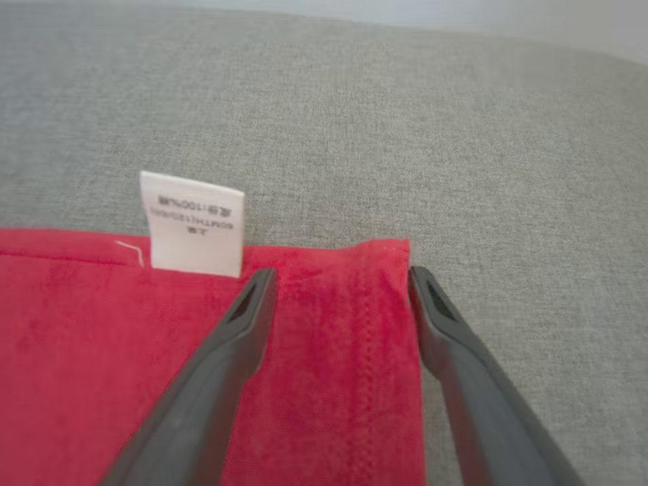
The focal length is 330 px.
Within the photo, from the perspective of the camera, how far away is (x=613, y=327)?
0.100 meters

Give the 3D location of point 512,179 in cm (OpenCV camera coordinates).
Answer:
(7.7, -2.6, 13.2)

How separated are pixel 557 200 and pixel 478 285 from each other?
5.7cm

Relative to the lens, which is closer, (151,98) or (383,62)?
(151,98)

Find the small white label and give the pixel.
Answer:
(194, 223)

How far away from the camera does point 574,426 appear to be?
3.33 inches

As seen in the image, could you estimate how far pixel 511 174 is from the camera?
0.133 m

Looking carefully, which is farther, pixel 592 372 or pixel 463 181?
pixel 463 181

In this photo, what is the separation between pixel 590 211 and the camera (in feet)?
0.409

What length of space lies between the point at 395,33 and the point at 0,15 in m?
0.227

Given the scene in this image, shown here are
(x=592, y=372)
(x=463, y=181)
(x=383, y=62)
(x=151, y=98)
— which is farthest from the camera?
(x=383, y=62)

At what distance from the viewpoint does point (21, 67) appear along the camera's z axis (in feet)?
0.541

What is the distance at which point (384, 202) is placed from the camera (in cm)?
12.3

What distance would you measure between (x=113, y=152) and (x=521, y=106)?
0.182 metres

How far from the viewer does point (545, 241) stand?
0.381 ft

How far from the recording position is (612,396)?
8.9 cm

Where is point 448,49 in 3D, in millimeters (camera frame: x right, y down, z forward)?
(70, -108, 186)
